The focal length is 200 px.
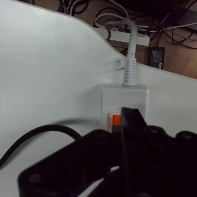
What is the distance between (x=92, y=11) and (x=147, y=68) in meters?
0.780

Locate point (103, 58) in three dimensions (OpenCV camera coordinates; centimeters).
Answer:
(0.6, -4.7, 23.4)

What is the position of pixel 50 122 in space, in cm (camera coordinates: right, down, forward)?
(-6.1, 3.0, 25.4)

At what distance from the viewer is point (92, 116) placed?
250 mm

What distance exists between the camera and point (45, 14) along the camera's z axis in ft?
0.736

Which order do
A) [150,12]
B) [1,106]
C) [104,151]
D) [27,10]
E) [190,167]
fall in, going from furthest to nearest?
[150,12]
[1,106]
[27,10]
[104,151]
[190,167]

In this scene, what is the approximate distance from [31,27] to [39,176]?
0.622 feet

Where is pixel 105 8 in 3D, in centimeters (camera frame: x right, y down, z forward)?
(3.2, -40.2, 90.0)

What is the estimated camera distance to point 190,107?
246 mm

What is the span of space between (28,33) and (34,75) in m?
0.048

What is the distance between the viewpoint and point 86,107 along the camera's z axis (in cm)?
24.8

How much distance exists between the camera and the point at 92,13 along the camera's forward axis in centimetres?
92.2

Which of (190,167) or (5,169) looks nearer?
(190,167)

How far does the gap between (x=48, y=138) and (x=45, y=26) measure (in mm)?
137

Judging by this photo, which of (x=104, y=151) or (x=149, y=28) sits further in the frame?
(x=149, y=28)

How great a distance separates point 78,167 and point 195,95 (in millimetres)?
194

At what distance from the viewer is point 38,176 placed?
0.280 ft

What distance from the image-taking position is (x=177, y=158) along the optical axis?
94 millimetres

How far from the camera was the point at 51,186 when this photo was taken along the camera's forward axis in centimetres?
8.5

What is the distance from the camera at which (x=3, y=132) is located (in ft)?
0.849

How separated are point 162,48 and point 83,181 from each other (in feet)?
3.016

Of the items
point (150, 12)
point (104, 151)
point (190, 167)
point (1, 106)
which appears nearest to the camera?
point (190, 167)

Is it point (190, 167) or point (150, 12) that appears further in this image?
point (150, 12)
